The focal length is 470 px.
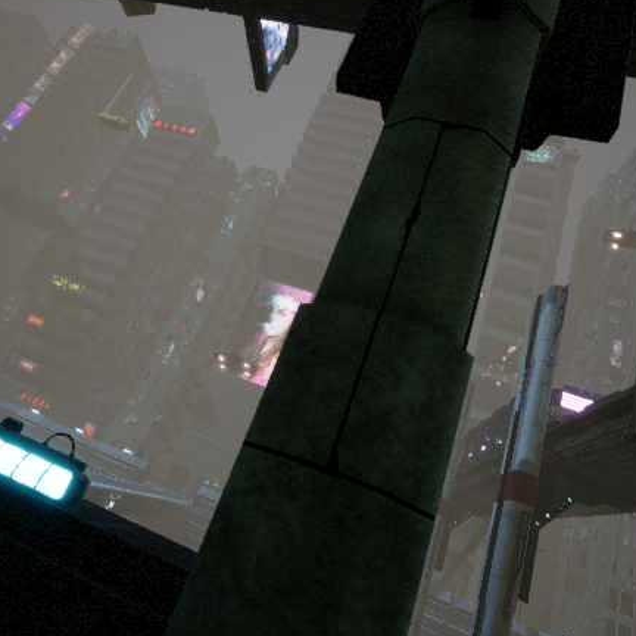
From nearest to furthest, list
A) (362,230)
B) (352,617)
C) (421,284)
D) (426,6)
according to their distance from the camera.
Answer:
(352,617), (421,284), (362,230), (426,6)

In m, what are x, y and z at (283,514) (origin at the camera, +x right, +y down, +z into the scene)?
(-0.12, 0.66, 1.60)

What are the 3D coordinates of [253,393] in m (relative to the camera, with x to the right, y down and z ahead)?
(-8.21, 9.41, 58.59)

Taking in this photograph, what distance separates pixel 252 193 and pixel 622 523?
208 ft

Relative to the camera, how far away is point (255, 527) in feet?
5.28

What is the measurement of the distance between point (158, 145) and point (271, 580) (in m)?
82.4

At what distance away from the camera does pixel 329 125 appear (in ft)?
238

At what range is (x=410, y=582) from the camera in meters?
1.63

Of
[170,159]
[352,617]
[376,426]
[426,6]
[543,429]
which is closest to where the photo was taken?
[352,617]

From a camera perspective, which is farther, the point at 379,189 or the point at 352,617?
the point at 379,189

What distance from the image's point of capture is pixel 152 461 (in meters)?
58.3

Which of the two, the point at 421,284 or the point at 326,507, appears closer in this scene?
the point at 326,507

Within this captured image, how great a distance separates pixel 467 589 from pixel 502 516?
47699mm

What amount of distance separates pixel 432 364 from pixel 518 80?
1737mm

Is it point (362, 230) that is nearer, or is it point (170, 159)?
point (362, 230)

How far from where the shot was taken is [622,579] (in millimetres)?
52891

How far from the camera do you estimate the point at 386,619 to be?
1.56m

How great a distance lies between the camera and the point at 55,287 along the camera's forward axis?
209 feet

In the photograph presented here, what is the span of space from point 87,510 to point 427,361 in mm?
4402

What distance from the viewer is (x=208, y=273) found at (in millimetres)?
67563

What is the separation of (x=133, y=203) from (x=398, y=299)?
247 ft

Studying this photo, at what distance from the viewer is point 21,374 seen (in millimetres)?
58875

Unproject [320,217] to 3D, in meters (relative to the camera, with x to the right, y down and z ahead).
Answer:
(0.07, -14.16, 65.79)
